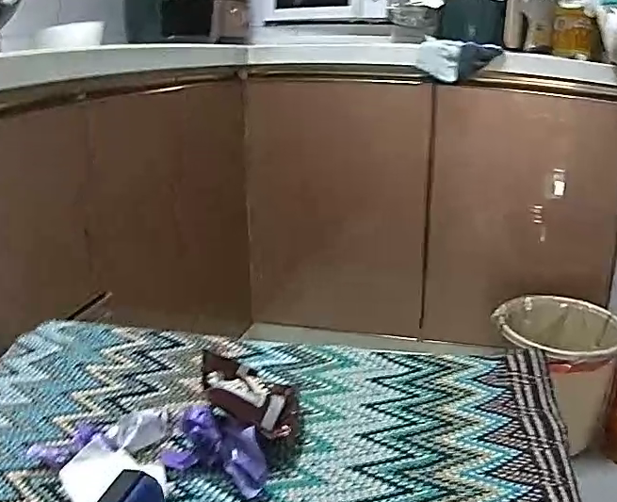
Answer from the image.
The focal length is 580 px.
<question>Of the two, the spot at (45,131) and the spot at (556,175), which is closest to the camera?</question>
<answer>Of the two, the spot at (45,131) and the spot at (556,175), the one nearest the camera is the spot at (45,131).</answer>
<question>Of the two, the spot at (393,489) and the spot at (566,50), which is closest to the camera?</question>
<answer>Of the two, the spot at (393,489) and the spot at (566,50), the one nearest the camera is the spot at (393,489).</answer>
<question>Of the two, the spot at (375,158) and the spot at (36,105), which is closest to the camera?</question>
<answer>Of the two, the spot at (375,158) and the spot at (36,105), the one nearest the camera is the spot at (36,105).</answer>
